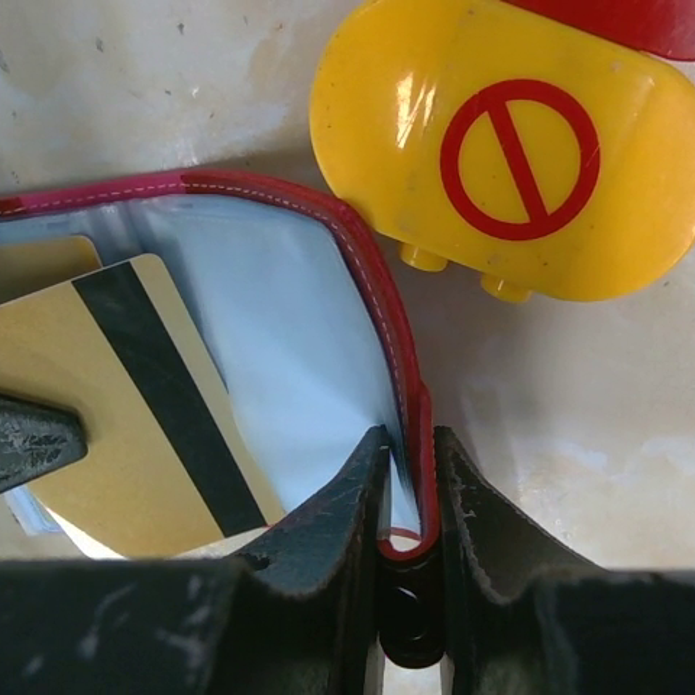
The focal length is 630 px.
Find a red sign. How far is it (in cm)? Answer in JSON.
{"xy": [487, 102], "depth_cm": 9.7}
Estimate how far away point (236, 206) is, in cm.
13.4
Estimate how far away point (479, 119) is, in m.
0.098
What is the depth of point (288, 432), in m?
0.160
